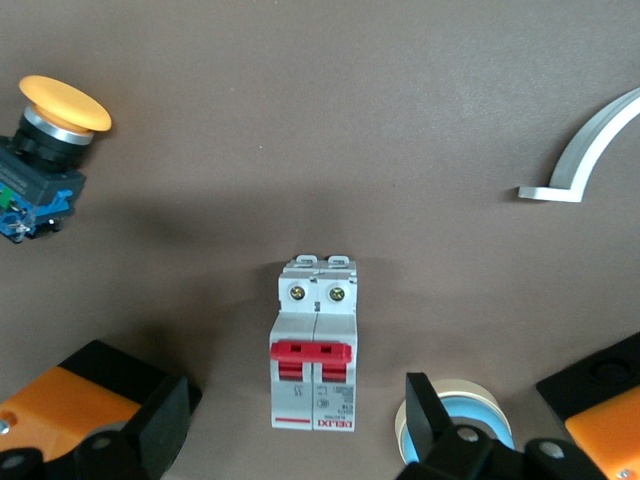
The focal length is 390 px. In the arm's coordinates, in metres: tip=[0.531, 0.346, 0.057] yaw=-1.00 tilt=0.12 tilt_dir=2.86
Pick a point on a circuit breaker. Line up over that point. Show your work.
Circuit breaker: pixel (315, 345)
Going straight down, the gripper lands at: (296, 382)
Error right in the picture ~ 0.009 m
Error up in the picture ~ 0.021 m
Picture right, in the arm's axes = (cos(yaw), sin(yaw)) = (cos(-1.00), sin(-1.00)) = (0.540, -0.841)
Picture up, in the arm's axes = (-sin(yaw), cos(yaw)) = (0.841, 0.540)
Move = error right * picture right + error up * picture up = 0.009 * (0.540, -0.841) + 0.021 * (0.841, 0.540) = (0.023, 0.004) m
New position = tip + move = (0.531, 0.346) + (0.023, 0.004) = (0.554, 0.350) m
Length of the move = sqrt(0.023**2 + 0.004**2) = 0.023 m
Already lined up (within 0.02 m)? 0.023 >= 0.02, so no
